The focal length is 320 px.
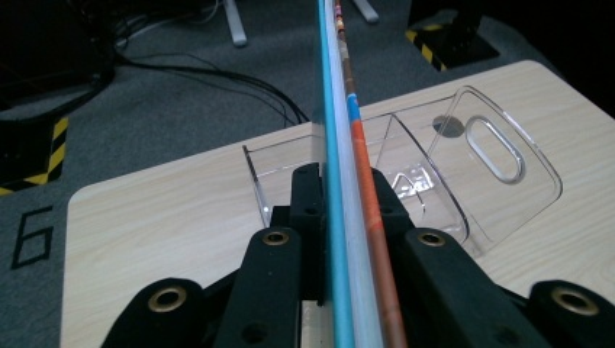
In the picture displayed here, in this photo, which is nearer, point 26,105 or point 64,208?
point 64,208

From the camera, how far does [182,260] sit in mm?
368

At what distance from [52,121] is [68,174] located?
1.066 ft

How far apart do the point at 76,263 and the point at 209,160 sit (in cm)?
19.9

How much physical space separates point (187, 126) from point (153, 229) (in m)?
1.04

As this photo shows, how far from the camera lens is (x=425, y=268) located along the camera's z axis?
6.4 centimetres

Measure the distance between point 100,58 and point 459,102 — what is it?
5.170 ft

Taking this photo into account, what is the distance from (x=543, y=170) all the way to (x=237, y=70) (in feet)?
4.85

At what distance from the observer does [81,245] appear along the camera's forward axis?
1.241 feet

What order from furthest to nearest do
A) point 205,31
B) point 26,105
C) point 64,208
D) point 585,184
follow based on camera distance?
point 205,31 → point 26,105 → point 64,208 → point 585,184

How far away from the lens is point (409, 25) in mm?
1558

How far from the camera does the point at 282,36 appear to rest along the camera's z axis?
1707 mm

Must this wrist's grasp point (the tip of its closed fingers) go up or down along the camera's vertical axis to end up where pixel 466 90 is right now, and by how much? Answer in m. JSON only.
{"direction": "up", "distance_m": 0.094}

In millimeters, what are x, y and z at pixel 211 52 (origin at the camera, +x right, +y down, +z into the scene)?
(-502, -630, 1627)

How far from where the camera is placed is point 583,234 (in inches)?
15.18

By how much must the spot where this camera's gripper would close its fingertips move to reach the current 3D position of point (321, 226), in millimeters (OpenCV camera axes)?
(-6, 6, -32)

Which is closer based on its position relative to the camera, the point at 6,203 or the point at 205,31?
the point at 6,203

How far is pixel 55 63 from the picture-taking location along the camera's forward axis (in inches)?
52.42

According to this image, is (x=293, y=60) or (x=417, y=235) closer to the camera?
(x=417, y=235)

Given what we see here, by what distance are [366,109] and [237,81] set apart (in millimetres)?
1136

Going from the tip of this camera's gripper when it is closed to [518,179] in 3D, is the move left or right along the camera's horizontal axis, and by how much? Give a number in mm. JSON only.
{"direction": "right", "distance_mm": 193}

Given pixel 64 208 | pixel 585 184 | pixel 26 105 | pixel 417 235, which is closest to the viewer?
pixel 417 235

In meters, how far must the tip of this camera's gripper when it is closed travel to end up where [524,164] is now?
0.26

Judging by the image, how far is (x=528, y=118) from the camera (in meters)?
0.49

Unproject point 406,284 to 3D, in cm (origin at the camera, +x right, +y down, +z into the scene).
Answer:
(2.3, 2.6, 7.3)

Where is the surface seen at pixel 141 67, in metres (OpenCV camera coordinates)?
(-0.831, -0.534, 1.562)

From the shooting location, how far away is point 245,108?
141.3 centimetres
